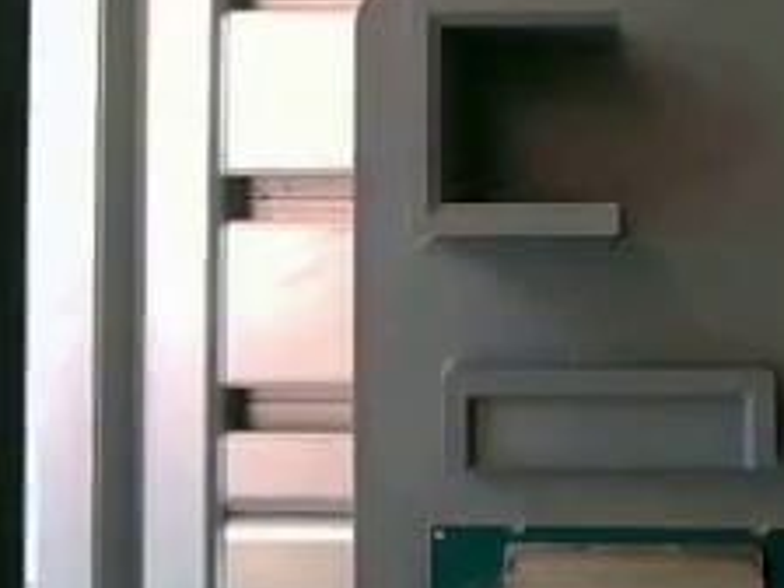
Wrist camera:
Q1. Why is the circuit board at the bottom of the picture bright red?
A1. It isn't red; it's green.

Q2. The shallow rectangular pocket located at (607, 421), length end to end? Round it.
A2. 6 centimetres

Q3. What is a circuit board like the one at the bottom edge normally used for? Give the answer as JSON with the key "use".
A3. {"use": "holding and connecting electronic components"}

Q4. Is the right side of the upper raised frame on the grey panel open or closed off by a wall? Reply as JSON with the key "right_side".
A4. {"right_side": "open"}

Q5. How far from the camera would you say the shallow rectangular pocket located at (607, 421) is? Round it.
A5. 24 centimetres

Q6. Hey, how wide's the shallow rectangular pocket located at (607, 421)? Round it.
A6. 2 centimetres

